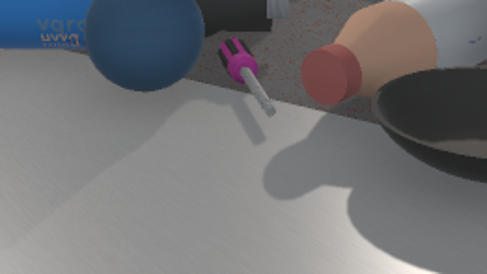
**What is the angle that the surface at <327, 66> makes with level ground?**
89°

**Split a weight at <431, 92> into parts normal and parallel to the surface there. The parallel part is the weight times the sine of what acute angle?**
49°

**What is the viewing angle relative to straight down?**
68°

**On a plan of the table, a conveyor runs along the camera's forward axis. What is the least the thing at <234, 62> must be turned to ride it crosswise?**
78°

